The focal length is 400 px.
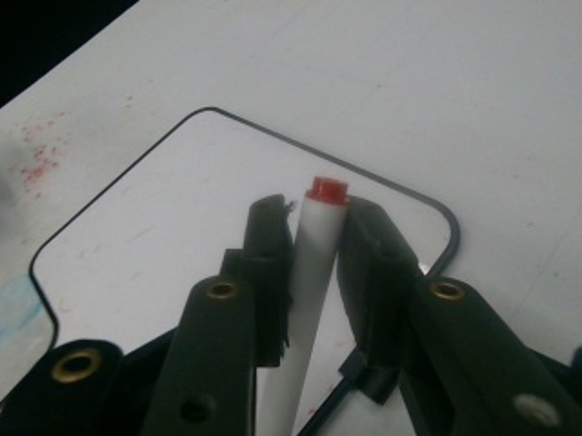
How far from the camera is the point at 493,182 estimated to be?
17.4 centimetres

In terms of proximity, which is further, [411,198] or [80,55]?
[80,55]

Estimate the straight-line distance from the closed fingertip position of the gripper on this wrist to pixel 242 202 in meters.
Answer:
0.106

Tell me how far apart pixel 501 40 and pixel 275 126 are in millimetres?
138

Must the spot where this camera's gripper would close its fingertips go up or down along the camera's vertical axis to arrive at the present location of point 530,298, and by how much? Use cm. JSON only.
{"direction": "down", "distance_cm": 2.2}

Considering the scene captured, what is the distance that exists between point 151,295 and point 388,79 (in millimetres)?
182

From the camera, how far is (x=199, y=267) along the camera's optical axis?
0.195 meters

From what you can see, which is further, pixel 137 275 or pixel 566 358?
pixel 137 275

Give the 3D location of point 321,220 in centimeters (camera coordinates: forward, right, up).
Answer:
(9.0, 0.7, -0.1)

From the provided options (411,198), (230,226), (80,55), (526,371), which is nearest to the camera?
(526,371)

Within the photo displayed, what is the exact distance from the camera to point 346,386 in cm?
14.1

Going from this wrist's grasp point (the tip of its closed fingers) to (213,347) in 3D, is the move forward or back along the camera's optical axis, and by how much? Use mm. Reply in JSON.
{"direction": "back", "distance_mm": 55}

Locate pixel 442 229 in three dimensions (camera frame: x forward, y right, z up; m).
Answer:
(0.166, 0.063, -0.005)

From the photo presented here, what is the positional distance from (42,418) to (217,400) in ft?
0.072

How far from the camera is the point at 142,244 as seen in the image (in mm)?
218

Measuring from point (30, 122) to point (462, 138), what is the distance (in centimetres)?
38.6

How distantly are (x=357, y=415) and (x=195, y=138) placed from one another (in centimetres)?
19.4

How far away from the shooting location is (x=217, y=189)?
22.5cm

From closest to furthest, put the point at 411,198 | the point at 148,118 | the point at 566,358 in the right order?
the point at 566,358
the point at 411,198
the point at 148,118

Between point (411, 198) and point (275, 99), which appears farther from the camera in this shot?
point (275, 99)

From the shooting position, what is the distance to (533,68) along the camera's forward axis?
0.677 ft

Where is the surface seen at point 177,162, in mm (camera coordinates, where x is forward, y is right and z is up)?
(252, -73, 36)

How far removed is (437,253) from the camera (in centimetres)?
16.0

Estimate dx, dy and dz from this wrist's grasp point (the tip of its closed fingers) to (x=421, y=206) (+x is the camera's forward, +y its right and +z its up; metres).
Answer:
(0.063, 0.051, 0.012)

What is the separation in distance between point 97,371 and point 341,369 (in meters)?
0.104

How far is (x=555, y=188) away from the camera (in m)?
0.164

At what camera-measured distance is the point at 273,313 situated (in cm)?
7.7
